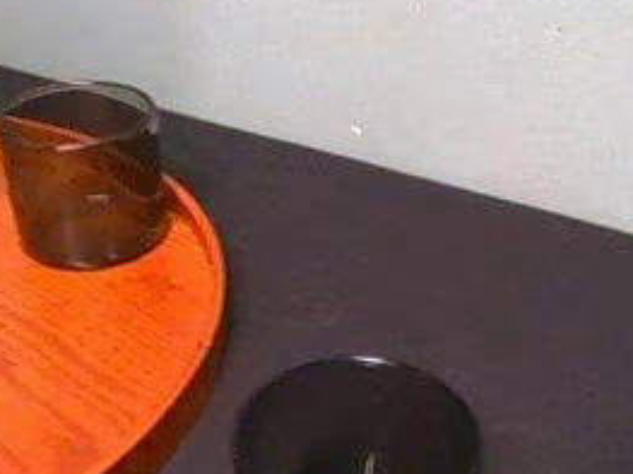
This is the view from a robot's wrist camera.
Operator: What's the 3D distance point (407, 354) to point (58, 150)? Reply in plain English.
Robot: Roughly 16.1 centimeters in a straight line.
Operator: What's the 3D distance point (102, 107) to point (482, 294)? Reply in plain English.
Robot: Roughly 18.9 centimeters in a straight line.
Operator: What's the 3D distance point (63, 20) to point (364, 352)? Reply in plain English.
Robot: Roughly 33.4 centimeters in a straight line.
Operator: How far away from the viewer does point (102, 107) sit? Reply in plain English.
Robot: Close to 43.6 centimeters.
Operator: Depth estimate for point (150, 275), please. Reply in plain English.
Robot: It's about 41.0 centimeters away.
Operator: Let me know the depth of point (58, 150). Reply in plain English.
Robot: Around 38.7 centimeters.
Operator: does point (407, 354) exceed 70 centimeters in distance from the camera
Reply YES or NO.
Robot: NO
